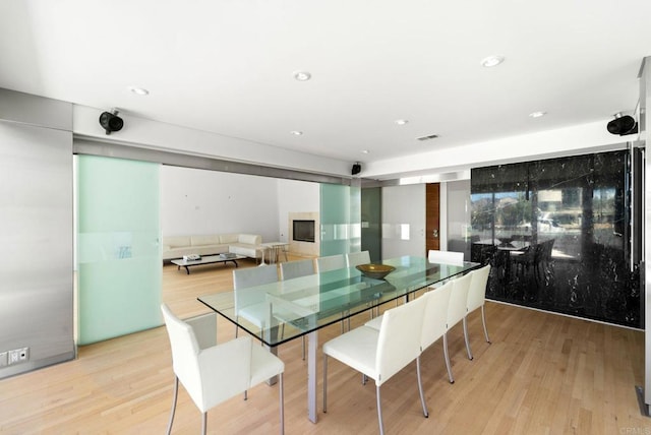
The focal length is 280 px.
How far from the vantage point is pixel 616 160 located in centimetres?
326

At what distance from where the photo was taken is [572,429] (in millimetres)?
1756

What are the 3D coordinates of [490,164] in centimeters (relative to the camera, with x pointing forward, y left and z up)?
(396, -232, 75)

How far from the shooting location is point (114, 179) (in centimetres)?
297

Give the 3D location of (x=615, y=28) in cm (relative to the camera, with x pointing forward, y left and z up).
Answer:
(153, -157, 102)

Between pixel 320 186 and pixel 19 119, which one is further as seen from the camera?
pixel 320 186

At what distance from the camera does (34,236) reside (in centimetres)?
240

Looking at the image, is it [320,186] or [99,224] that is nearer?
[99,224]

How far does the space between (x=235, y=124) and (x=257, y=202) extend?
669cm

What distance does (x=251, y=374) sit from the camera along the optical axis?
1.58 metres

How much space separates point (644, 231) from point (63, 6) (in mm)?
3606

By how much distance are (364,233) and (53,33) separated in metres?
5.04

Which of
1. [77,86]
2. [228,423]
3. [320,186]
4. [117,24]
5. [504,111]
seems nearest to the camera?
[117,24]

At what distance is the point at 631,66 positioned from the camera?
192 centimetres

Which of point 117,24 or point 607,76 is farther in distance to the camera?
point 607,76

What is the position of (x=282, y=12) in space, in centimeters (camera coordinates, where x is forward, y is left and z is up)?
(141, 22, 103)

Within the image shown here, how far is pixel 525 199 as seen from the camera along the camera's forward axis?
3.93 m

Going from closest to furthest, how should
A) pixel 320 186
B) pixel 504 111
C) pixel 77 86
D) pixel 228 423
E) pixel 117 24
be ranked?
pixel 117 24
pixel 228 423
pixel 77 86
pixel 504 111
pixel 320 186

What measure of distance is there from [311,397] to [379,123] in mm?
2653

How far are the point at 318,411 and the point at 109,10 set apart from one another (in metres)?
2.61

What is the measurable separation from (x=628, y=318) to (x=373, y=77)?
13.1ft

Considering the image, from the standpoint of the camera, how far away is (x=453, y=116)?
9.43 ft

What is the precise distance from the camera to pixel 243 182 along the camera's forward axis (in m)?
9.34
